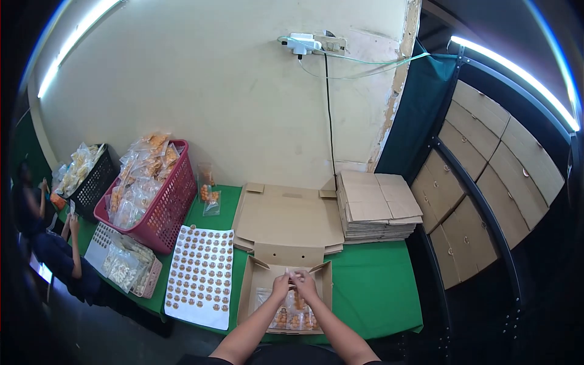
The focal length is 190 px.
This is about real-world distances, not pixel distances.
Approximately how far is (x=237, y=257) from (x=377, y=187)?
29.24 inches

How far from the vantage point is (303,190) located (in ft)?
3.383

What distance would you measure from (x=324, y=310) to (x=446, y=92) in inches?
36.87

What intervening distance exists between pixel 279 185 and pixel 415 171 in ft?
2.491

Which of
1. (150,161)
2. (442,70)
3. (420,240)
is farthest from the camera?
(420,240)

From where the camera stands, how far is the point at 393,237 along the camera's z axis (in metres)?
0.829

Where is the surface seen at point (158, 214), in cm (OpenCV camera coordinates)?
(-55.8, 15.4, 59.3)

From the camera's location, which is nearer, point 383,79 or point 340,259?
point 383,79

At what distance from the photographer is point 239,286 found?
64.7cm

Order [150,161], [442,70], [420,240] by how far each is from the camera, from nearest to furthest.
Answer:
1. [442,70]
2. [150,161]
3. [420,240]

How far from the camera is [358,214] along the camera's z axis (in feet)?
2.482

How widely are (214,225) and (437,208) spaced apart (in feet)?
3.555

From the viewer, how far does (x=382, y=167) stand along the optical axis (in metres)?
0.922

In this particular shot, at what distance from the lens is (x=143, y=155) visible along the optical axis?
2.266 feet

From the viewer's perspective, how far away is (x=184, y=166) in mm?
790

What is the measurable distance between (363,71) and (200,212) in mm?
1017

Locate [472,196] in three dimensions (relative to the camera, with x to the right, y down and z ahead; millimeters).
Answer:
(689, 78, 481)

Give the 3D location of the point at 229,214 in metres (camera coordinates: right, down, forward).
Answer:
(-0.343, 0.194, 0.896)

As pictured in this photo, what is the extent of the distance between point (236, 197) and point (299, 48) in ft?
2.575

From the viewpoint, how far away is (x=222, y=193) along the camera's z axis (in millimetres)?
984

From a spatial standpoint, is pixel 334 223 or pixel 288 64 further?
pixel 334 223

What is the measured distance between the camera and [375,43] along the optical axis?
515 mm

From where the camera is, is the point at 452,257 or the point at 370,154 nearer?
the point at 452,257
